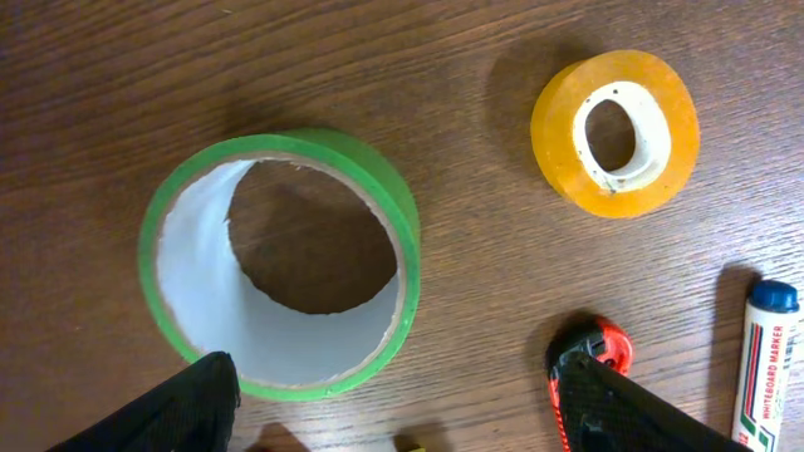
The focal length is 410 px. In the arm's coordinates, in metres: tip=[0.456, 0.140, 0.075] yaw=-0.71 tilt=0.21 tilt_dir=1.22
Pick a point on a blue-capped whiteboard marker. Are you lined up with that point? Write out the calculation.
Blue-capped whiteboard marker: pixel (764, 364)
Going straight down, the gripper lands at: (407, 307)
Gap right in the picture ≈ 0.145 m
Gap up in the picture ≈ -0.040 m
Picture right, in the arm's axes = (cos(yaw), sin(yaw)) = (cos(-0.71), sin(-0.71)) = (0.758, -0.652)
Picture up, in the arm's axes = (-sin(yaw), cos(yaw)) = (0.652, 0.758)
Move = gap right · picture right + gap up · picture up = 0.145 · (0.758, -0.652) + (-0.040) · (0.652, 0.758) = (0.084, -0.125) m
Target = tip + move = (0.456, 0.140) + (0.084, -0.125) = (0.540, 0.015) m
Distance to move = √(0.084² + (-0.125)²) = 0.151 m
Lined up (within 0.02 m)? 0.151 ≥ 0.02, so no
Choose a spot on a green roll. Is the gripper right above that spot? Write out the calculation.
Green roll: pixel (279, 265)
Going straight down, the gripper lands at: (407, 307)
Gap right in the picture ≈ -0.060 m
Gap up in the picture ≈ -0.007 m (as if seen from straight overhead; perspective puts the point's pixel above the landing spot)
Picture right, in the arm's axes = (cos(yaw), sin(yaw)) = (cos(-0.71), sin(-0.71)) = (0.758, -0.652)
Picture up, in the arm's axes = (-sin(yaw), cos(yaw)) = (0.652, 0.758)
Move = gap right · picture right + gap up · picture up = -0.060 · (0.758, -0.652) + (-0.007) · (0.652, 0.758) = (-0.050, 0.034) m
Target = tip + move = (0.456, 0.140) + (-0.050, 0.034) = (0.406, 0.174) m
Distance to move = √((-0.050)² + 0.034²) = 0.060 m
Lined up (within 0.02 m)? 0.060 ≥ 0.02, so no
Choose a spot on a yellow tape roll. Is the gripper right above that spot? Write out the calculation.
Yellow tape roll: pixel (616, 132)
Going straight down, the gripper lands at: (407, 307)
Gap right in the picture ≈ 0.077 m
Gap up in the picture ≈ 0.052 m
Picture right, in the arm's axes = (cos(yaw), sin(yaw)) = (cos(-0.71), sin(-0.71)) = (0.758, -0.652)
Picture up, in the arm's axes = (-sin(yaw), cos(yaw)) = (0.652, 0.758)
Move = gap right · picture right + gap up · picture up = 0.077 · (0.758, -0.652) + 0.052 · (0.652, 0.758) = (0.092, -0.011) m
Target = tip + move = (0.456, 0.140) + (0.092, -0.011) = (0.548, 0.129) m
Distance to move = √(0.092² + (-0.011)²) = 0.093 m
Lined up (within 0.02 m)? 0.093 ≥ 0.02, so no
